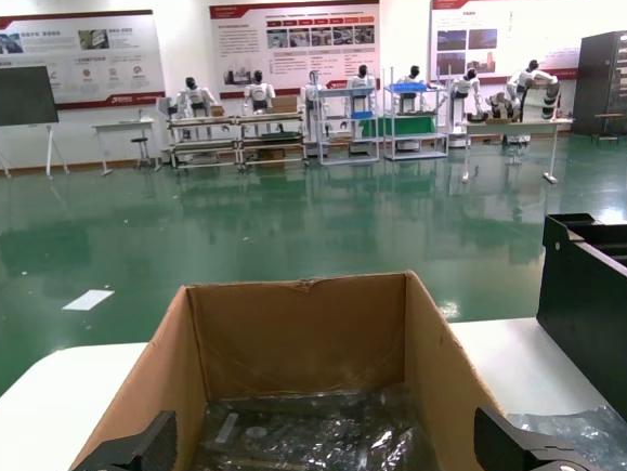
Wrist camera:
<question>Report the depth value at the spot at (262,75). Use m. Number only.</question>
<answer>6.56</answer>
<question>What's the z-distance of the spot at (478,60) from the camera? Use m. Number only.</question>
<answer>6.50</answer>
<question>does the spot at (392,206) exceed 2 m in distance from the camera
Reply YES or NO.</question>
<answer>YES.</answer>
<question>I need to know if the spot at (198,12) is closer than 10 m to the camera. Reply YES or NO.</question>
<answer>YES.</answer>
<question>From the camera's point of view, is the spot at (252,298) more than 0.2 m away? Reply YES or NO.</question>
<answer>YES.</answer>
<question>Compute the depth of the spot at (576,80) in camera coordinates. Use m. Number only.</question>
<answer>6.49</answer>
